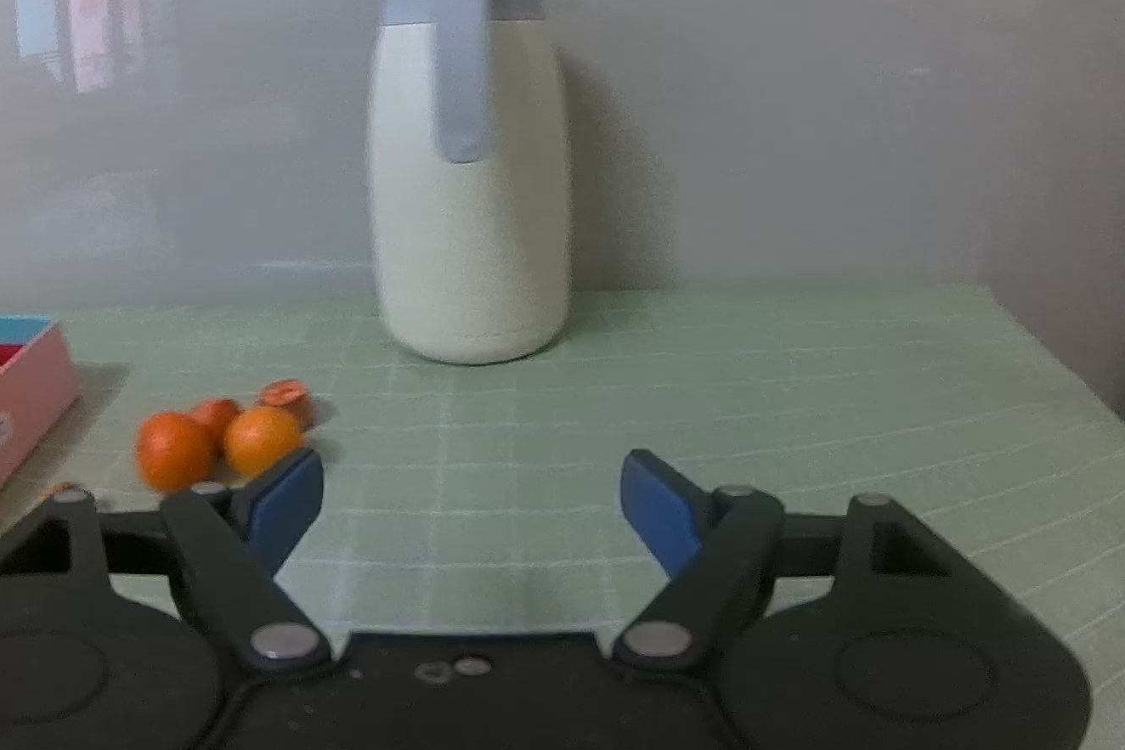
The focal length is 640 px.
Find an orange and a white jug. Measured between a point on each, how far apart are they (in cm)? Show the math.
Orange: pixel (259, 436), depth ≈ 28.5 cm
White jug: pixel (467, 144), depth ≈ 29.2 cm
Gap across the image ≈ 16.9 cm
Depth gap = 29.2 - 28.5 = 0.7 cm
Total distance = sqrt(gap across the image^2 + depth gap^2) = sqrt(16.9^2 + 0.7^2) = 16.9 cm
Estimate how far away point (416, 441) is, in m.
0.33
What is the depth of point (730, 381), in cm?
36.8
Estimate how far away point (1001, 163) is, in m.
0.44
